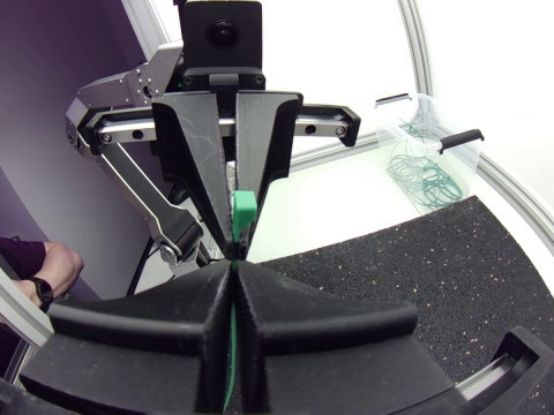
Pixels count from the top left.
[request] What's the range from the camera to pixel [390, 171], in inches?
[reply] 25.1 in
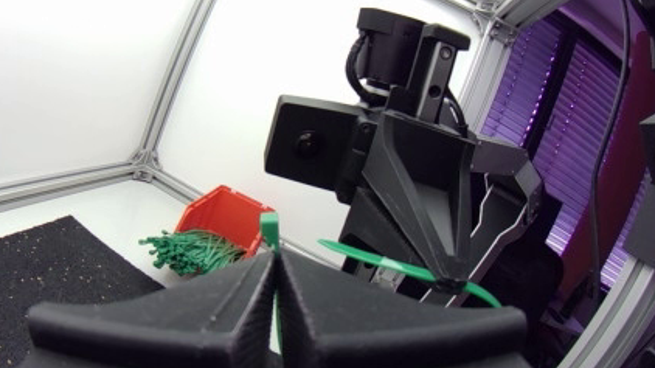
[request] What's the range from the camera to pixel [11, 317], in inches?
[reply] 11.2 in
